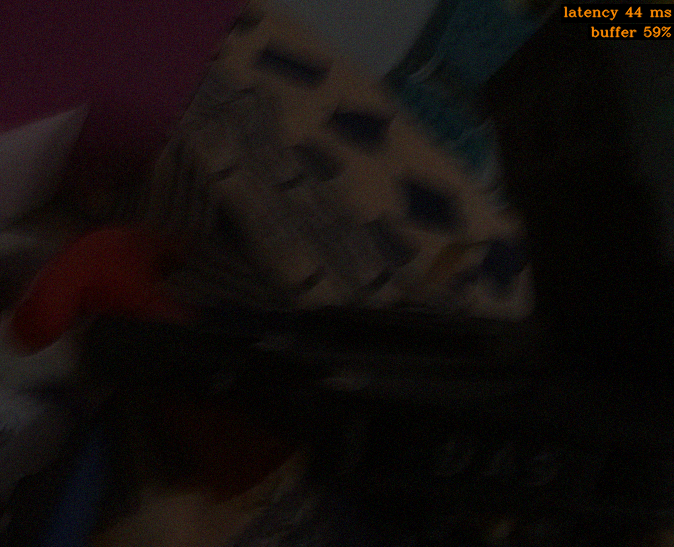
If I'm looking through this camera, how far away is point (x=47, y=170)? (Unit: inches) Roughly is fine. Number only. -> 6
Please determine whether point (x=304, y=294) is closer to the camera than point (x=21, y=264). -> no
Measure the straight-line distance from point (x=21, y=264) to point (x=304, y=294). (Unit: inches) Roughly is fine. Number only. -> 5
